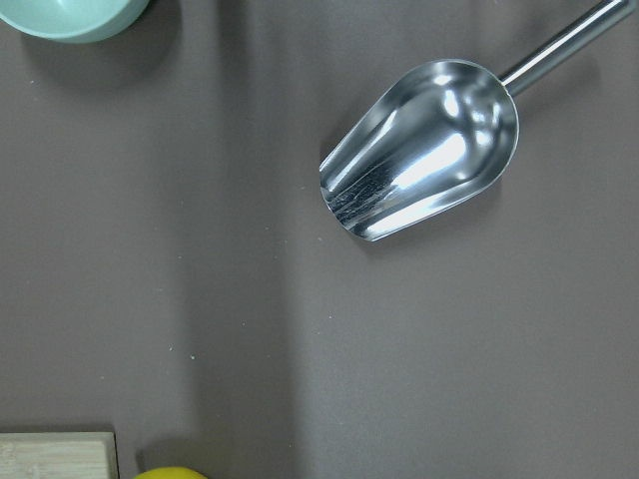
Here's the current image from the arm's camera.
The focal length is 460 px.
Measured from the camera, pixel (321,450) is 38 cm away.
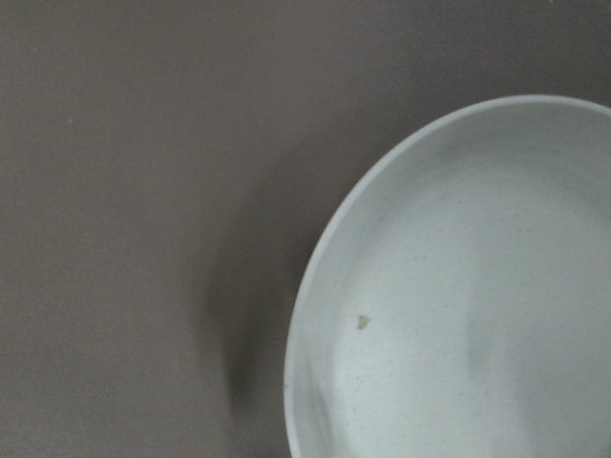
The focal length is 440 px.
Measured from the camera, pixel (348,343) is 18 cm away.
